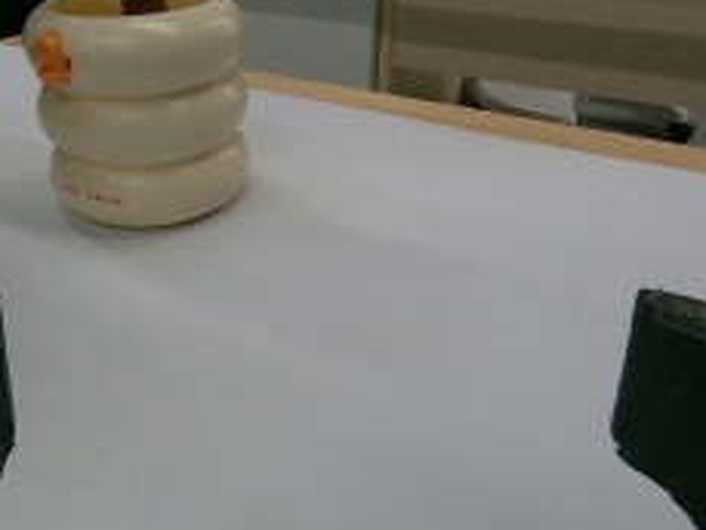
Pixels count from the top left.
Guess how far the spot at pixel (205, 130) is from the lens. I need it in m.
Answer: Maybe 0.301 m.
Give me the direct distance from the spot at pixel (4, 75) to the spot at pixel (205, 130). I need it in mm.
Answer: Roughly 325 mm.
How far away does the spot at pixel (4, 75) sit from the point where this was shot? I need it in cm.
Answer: Maybe 52.0 cm.
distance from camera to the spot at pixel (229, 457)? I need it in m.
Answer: Looks like 0.202 m.
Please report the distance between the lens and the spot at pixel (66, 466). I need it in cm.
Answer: I'd say 19.4 cm.
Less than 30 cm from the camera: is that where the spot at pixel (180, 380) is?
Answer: yes
